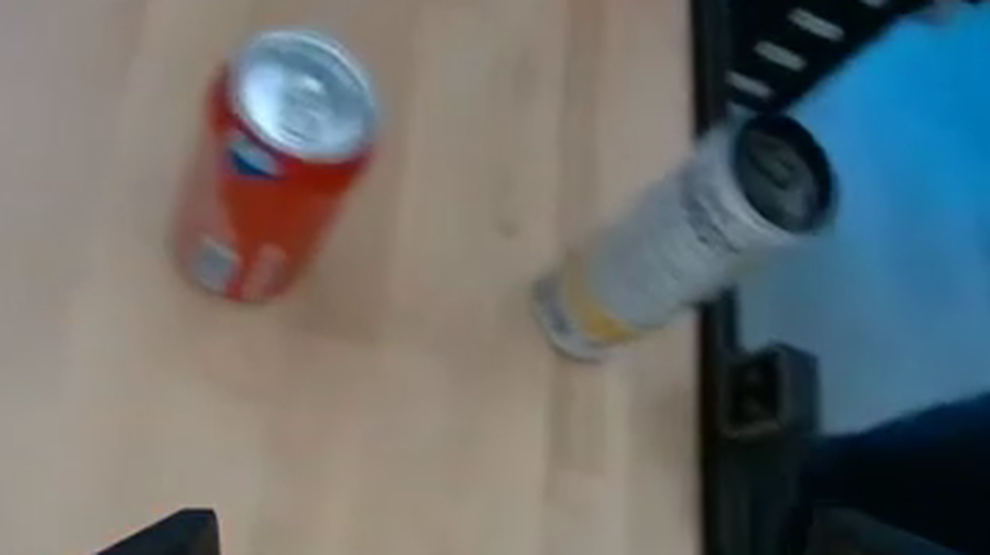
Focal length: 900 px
> the depth at the can at [287, 145]? Use a full sentence.
In camera coordinates, the can at [287, 145] has a depth of 12.3 in.
> Looking at the picture, what's the actual width of the can at [287, 145]? Use a full sentence.
The real-world width of the can at [287, 145] is close to 2.3 in.
